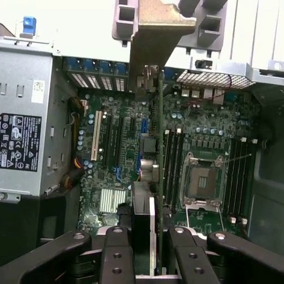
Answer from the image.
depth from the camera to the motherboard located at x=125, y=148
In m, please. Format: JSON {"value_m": 0.42}
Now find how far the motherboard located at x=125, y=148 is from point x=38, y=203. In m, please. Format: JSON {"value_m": 0.19}
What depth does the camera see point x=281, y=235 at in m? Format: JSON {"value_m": 0.34}
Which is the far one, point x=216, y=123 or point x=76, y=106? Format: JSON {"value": "point x=216, y=123"}
